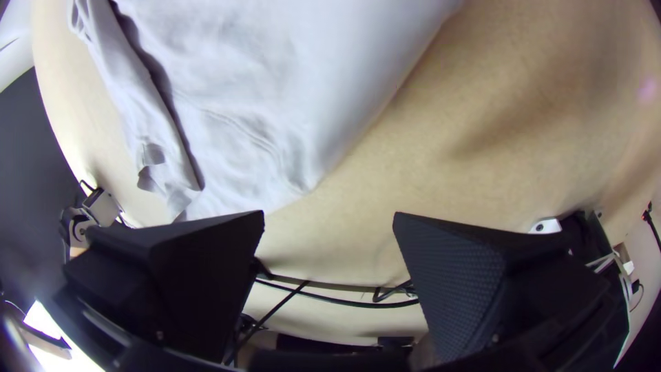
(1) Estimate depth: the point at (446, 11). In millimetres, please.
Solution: The point at (446, 11) sits about 80mm away.
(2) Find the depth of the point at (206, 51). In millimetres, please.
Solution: Somewhere near 113mm.
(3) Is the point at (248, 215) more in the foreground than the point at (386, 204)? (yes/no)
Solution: Yes.
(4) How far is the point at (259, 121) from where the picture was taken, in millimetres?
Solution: The depth is 133mm.
